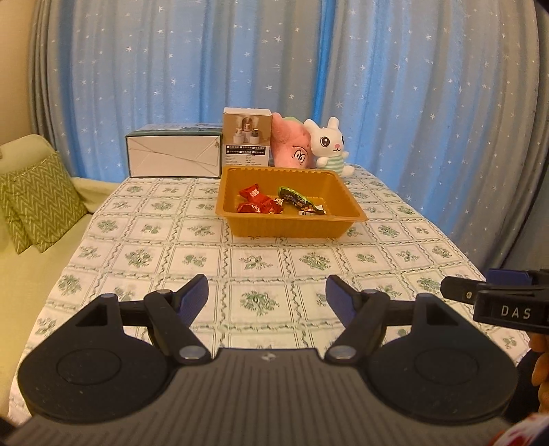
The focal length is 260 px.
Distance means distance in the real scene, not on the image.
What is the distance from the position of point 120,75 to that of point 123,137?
30.6cm

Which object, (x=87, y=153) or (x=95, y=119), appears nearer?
(x=95, y=119)

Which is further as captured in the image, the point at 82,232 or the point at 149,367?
the point at 82,232

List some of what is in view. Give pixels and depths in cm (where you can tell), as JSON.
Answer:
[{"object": "snacks", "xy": [279, 202], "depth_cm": 56.0}, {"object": "orange tray", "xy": [290, 225], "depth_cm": 45.4}, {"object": "green sofa", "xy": [34, 286]}, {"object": "counter", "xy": [240, 274], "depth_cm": 39.1}]

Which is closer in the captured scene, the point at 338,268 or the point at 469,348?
the point at 469,348

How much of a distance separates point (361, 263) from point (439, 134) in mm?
771

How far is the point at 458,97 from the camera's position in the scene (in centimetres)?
75.4

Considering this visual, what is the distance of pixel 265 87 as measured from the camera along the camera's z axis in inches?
34.63

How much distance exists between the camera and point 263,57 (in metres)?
0.81

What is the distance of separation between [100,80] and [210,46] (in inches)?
23.13

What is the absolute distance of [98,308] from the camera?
0.245ft

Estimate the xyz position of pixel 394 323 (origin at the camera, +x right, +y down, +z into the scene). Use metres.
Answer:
(0.048, 0.040, 0.083)

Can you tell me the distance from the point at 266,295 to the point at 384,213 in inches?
15.67

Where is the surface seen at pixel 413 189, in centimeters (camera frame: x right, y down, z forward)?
(63.2, -11.8, 98.1)

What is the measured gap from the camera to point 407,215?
59.7cm

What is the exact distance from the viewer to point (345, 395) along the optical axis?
45 millimetres

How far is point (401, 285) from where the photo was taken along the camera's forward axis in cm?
38.3

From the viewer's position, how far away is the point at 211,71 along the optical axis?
895 mm
